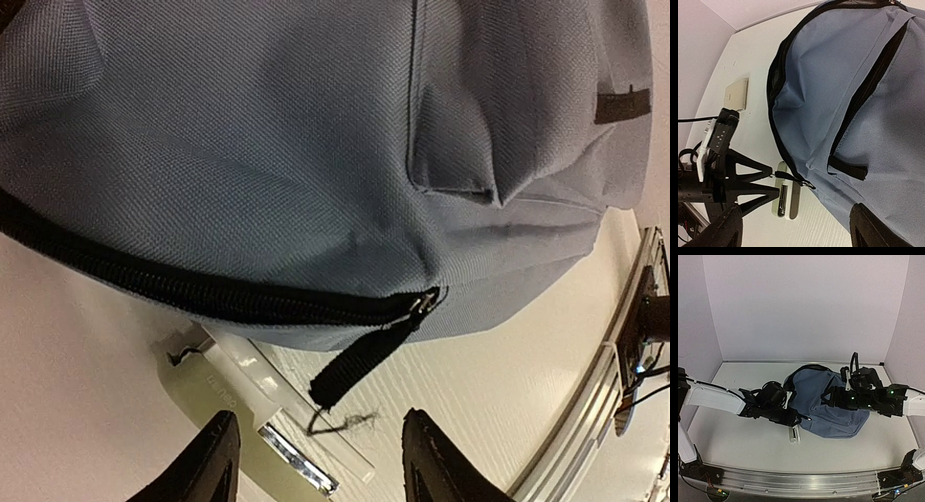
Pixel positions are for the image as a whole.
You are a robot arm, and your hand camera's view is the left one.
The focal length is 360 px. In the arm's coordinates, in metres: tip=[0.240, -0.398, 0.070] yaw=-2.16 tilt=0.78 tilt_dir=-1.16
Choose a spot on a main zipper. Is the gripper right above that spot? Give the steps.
Main zipper: at (157, 279)
Going straight down, the gripper lands at: (280, 396)
Error right in the picture ≈ -0.046 m
Error up in the picture ≈ 0.040 m
Picture right, in the arm's axes = (cos(yaw), sin(yaw)) = (cos(-2.16), sin(-2.16)) = (-0.556, -0.831)
Picture up, in the arm's axes = (-sin(yaw), cos(yaw)) = (0.831, -0.556)
Move = error right × picture right + error up × picture up = -0.046 × (-0.556, -0.831) + 0.040 × (0.831, -0.556) = (0.059, 0.016) m
Target = tip + move = (0.240, -0.398) + (0.059, 0.016) = (0.299, -0.382) m
Length of the move = √(0.059² + 0.016²) = 0.061 m
Lined up (within 0.02 m)? 0.061 ≥ 0.02, so no
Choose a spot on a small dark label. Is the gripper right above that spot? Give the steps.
Small dark label: at (623, 105)
Going straight down, the gripper lands at: (280, 396)
Error right in the picture ≈ 0.078 m
Error up in the picture ≈ 0.096 m
Picture right, in the arm's axes = (cos(yaw), sin(yaw)) = (cos(-2.16), sin(-2.16)) = (-0.556, -0.831)
Picture up, in the arm's axes = (-sin(yaw), cos(yaw)) = (0.831, -0.556)
Move = error right × picture right + error up × picture up = 0.078 × (-0.556, -0.831) + 0.096 × (0.831, -0.556) = (0.036, -0.118) m
Target = tip + move = (0.240, -0.398) + (0.036, -0.118) = (0.276, -0.516) m
Length of the move = √(0.036² + (-0.118)²) = 0.123 m
Lined up (within 0.02 m)? 0.123 ≥ 0.02, so no
